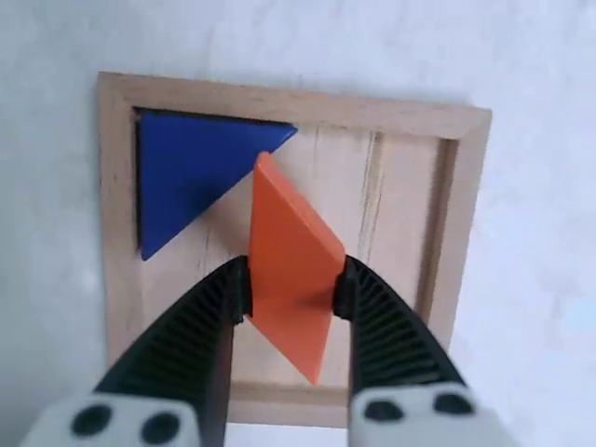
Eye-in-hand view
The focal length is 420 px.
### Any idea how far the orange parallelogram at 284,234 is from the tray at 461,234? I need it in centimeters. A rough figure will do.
7 centimeters.

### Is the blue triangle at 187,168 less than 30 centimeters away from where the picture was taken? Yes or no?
Yes.

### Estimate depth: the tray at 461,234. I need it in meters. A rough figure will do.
0.15 meters.

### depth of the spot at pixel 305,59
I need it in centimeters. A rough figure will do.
13 centimeters.

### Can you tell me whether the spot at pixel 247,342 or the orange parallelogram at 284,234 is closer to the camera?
The orange parallelogram at 284,234.

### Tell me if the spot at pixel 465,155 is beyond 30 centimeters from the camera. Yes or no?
No.

